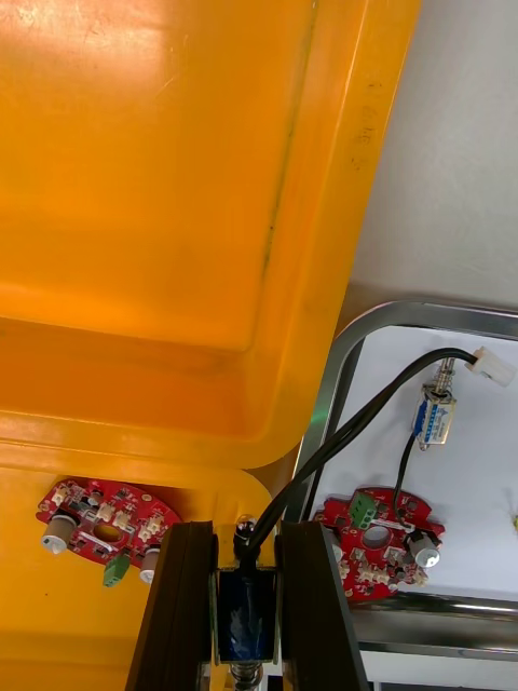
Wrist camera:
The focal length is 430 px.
How far does the metal tray at (357,335) lie from the point of view of this shot, in mm? Format: JSON
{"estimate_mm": 191}

Which has the lower depth value, the yellow bin at (162,216) or the spot at (329,125)? Format: JSON
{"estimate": "spot at (329,125)"}

What's the depth of the spot at (138,601) in this frame, in mm? Format: JSON
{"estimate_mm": 309}

I'm wondering how far the metal tray at (357,335) is from the spot at (423,31). (Unit: mm) Format: JSON
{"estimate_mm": 125}

